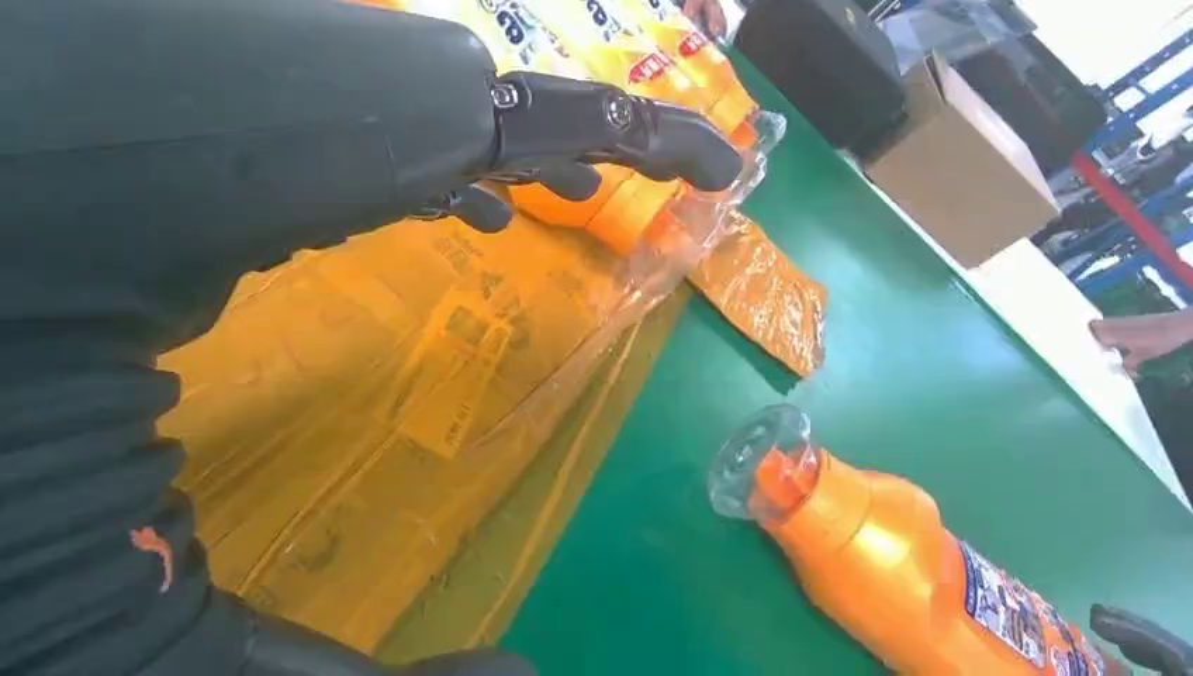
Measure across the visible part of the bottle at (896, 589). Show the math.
Actual span ≈ 6.5 cm
Edge pixels: (855, 637), (948, 531)
Span in pixels = √((948 − 855)² + (637 − 531)²) = 141 px
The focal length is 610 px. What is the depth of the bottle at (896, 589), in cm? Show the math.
Distance = focal length × actual span ÷ span in pixels = 610 × 6.5 ÷ 141 = 28.1 cm
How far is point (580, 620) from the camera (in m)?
0.231
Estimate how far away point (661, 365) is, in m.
0.340
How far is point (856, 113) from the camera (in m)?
0.710
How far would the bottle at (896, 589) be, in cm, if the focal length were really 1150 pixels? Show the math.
Distance = focal length × actual span ÷ span in pixels = 1150 × 6.5 ÷ 141 = 53.0 cm
